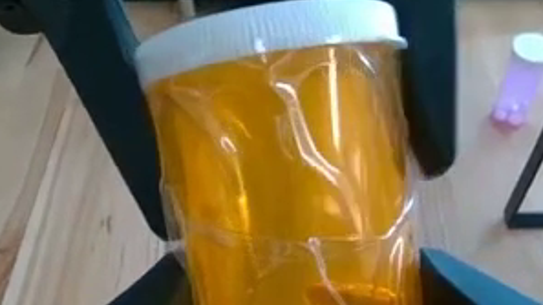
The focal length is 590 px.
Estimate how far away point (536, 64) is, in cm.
35.5
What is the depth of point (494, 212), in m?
0.357
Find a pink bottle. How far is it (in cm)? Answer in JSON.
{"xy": [532, 48], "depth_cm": 35.8}
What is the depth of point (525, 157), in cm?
38.2
